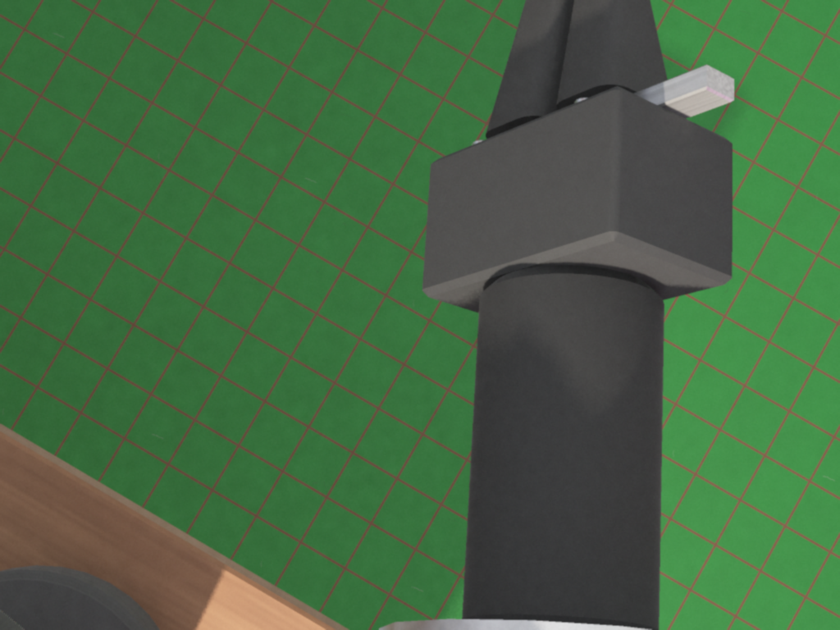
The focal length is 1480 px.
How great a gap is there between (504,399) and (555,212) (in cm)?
4.2

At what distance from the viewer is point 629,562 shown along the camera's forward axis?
0.304 metres

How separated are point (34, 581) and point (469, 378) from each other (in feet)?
3.211

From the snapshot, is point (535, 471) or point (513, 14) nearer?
point (535, 471)

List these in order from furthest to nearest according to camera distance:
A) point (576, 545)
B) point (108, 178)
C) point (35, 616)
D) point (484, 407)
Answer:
point (108, 178) → point (35, 616) → point (484, 407) → point (576, 545)

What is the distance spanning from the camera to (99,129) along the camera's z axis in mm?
1613

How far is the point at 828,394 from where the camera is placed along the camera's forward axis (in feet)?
5.204

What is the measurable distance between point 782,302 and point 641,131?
4.348 ft

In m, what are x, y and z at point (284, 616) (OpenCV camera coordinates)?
(-0.061, 0.136, 0.667)

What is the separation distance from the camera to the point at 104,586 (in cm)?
65.0

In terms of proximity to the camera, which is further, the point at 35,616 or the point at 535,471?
the point at 35,616

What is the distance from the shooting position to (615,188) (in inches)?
12.12

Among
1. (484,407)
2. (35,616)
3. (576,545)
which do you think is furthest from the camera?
(35,616)

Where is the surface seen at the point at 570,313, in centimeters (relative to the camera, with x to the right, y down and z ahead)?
(3.2, 0.0, 31.6)

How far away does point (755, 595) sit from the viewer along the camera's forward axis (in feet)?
5.132

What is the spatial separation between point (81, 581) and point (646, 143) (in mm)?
405

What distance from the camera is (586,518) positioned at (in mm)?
303

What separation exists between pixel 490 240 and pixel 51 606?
1.222 ft

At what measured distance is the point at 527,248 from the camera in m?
0.324

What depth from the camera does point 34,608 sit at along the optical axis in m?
0.632

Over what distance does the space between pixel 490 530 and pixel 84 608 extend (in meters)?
0.368

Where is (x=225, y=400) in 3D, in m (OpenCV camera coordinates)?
(-0.207, 0.092, 1.583)
